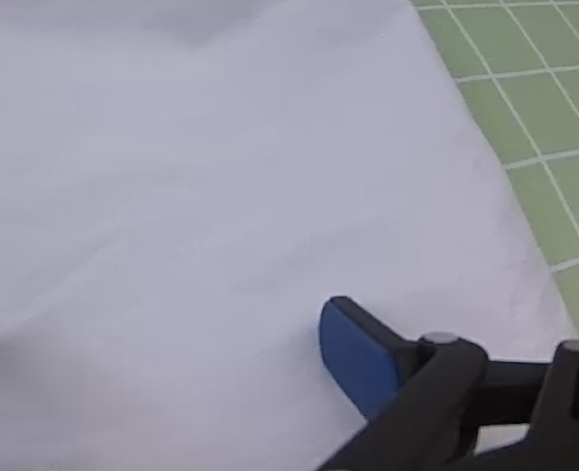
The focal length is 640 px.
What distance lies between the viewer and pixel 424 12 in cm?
29.4

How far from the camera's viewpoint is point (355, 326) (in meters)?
0.120

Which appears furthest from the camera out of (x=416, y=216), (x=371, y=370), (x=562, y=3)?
(x=562, y=3)

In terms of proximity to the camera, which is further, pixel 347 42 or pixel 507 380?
pixel 347 42

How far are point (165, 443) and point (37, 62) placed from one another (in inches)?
5.55

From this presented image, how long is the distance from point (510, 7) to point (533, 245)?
0.165 m

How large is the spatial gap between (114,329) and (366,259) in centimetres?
7.7

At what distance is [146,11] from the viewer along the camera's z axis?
220 mm

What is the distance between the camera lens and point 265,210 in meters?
0.196

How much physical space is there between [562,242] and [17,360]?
0.659ft

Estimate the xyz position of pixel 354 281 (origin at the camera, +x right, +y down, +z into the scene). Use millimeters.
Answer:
(19, 14, 189)

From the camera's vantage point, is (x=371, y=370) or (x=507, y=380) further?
(x=371, y=370)

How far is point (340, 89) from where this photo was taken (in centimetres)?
21.9

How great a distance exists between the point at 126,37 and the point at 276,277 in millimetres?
105

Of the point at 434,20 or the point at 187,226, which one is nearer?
the point at 187,226

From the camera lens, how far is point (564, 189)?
0.254 metres

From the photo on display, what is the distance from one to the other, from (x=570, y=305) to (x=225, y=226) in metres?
0.136

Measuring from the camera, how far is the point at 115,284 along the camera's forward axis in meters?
0.174

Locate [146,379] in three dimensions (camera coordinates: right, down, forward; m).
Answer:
(-0.036, 0.039, 0.163)

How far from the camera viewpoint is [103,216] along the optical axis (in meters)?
0.184

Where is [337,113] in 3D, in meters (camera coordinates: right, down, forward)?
(0.017, -0.041, 0.217)

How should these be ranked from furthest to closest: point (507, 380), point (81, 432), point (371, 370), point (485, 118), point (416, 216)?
point (485, 118) > point (416, 216) > point (81, 432) > point (371, 370) > point (507, 380)

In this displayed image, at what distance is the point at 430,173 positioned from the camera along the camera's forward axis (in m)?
0.211
